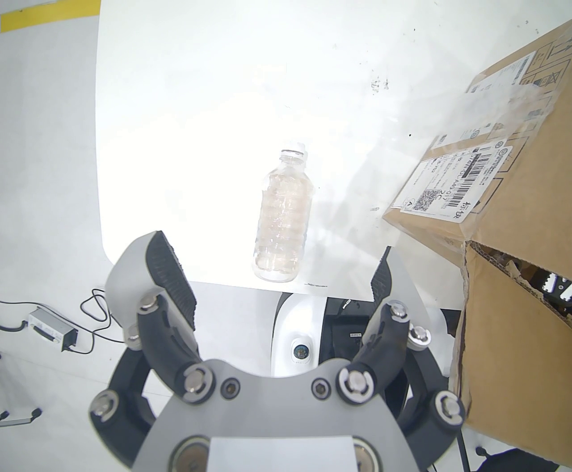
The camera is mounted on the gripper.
(1) Estimate how far from the lens the bottle @ (282,219) is.
Solution: 27.1 cm
(2) Give the depth of the spot at pixel (283,353) relative to the camera.
Solution: 68.1 cm
(3) The spot at pixel (247,293) and the spot at pixel (452,107): which one is nearer to the camera?
Solution: the spot at pixel (452,107)
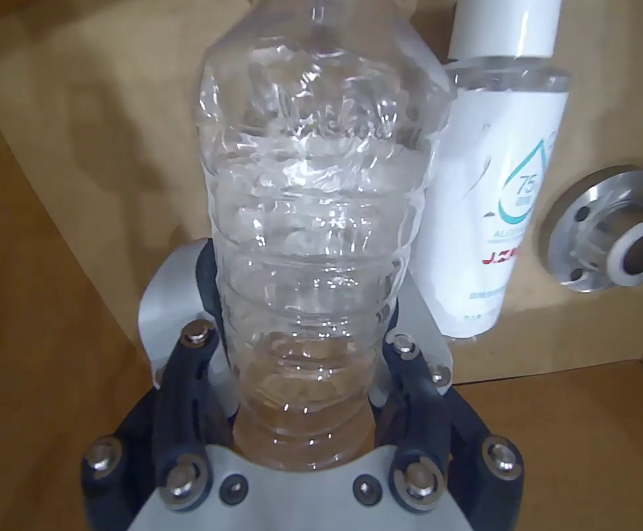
(4) Estimate how far from the lens the round metal flange @ (615,237) is.
Solution: 12.5 cm
(5) Give the depth of the white spray bottle @ (503,181) relative to the camera.
Solution: 10.4 cm
(6) The spot at pixel (418,319) and the spot at pixel (73,287): which one is nearer to the camera?
Solution: the spot at pixel (418,319)
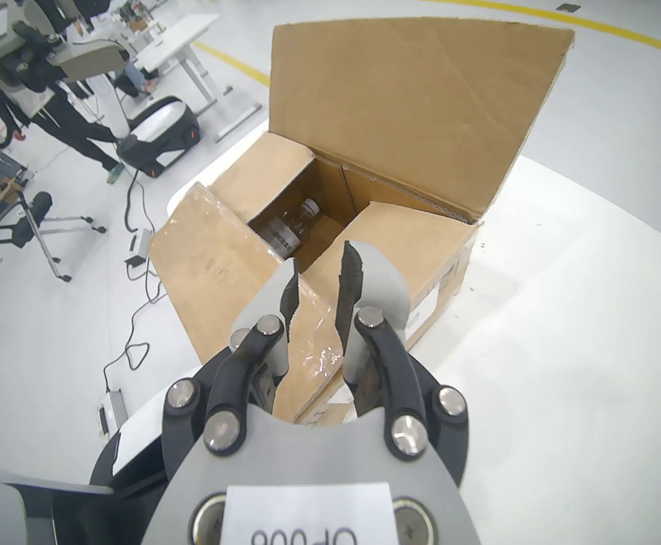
(7) Estimate how far from the lens the labelled bottle @ (294,223) is.
Solution: 40.7 cm
(8) Give the depth of the spot at pixel (315,109) relative to the camera.
Solution: 26.9 cm
(9) The spot at pixel (137,196) and the spot at pixel (324,287): which one is nearer to the camera?
Solution: the spot at pixel (324,287)
